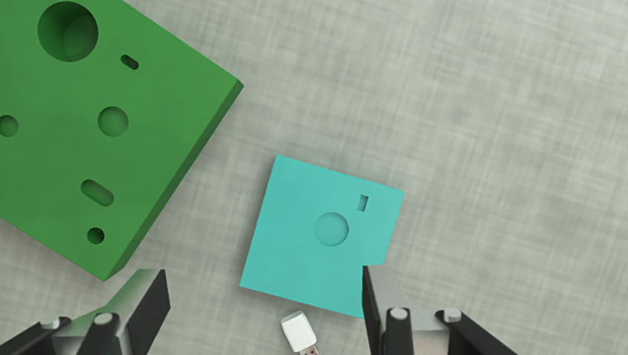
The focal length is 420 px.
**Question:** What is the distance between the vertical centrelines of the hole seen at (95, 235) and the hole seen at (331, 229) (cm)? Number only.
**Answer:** 15.4

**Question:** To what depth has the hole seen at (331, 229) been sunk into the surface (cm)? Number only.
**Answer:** 0.3

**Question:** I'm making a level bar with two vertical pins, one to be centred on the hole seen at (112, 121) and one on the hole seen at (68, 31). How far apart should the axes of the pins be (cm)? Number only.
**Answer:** 6.1

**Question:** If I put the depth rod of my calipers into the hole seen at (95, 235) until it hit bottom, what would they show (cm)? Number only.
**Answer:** 1.4

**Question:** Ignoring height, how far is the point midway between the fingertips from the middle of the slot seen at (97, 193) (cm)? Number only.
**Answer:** 11.9

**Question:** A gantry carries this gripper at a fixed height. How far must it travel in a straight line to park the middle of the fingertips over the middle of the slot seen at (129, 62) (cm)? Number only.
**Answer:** 13.9

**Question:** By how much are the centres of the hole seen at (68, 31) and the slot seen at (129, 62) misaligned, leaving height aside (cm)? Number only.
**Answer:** 4.1

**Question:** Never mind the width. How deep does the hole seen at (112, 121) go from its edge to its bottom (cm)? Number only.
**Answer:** 0.6

